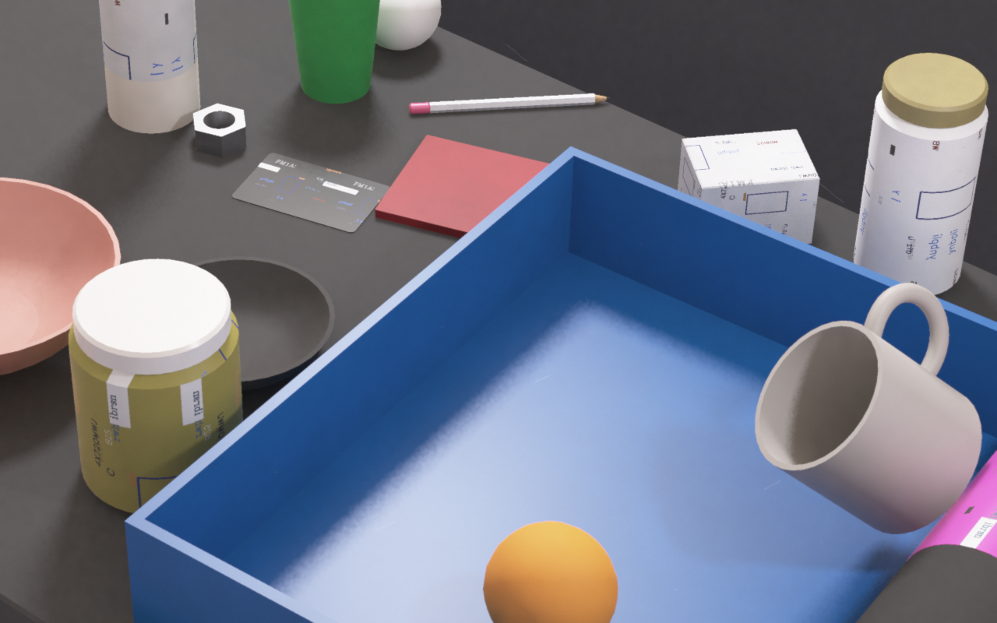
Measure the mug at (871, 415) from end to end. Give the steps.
Actual size ≈ 11.5 cm
Edges: (822, 325), (930, 522)
Size in the image = √((930 − 822)² + (522 − 325)²) = 225 px
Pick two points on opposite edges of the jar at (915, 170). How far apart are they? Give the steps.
Actual size ≈ 6.4 cm
Edges: (867, 162), (976, 181)
Size in the image = √((976 − 867)² + (181 − 162)²) = 111 px
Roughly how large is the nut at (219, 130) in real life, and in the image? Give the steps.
Actual size ≈ 3.2 cm
Edges: (195, 132), (244, 128)
Size in the image = √((244 − 195)² + (132 − 128)²) = 49 px
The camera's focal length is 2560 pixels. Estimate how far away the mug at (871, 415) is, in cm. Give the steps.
Distance from the camera = focal length × actual size ÷ size in the image = 2560 × 11.5 ÷ 225 = 130.8 cm
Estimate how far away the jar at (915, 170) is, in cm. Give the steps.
Distance from the camera = focal length × actual size ÷ size in the image = 2560 × 6.4 ÷ 111 = 147.6 cm
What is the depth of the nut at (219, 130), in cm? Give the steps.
Distance from the camera = focal length × actual size ÷ size in the image = 2560 × 3.2 ÷ 49 = 167.2 cm
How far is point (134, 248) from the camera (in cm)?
155.6
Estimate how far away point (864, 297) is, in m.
1.439
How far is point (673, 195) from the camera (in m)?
1.486
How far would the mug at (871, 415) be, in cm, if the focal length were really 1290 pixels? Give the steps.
Distance from the camera = focal length × actual size ÷ size in the image = 1290 × 11.5 ÷ 225 = 65.9 cm
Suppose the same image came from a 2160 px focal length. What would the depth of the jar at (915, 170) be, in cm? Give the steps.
Distance from the camera = focal length × actual size ÷ size in the image = 2160 × 6.4 ÷ 111 = 124.5 cm
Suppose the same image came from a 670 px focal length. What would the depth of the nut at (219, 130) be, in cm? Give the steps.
Distance from the camera = focal length × actual size ÷ size in the image = 670 × 3.2 ÷ 49 = 43.8 cm
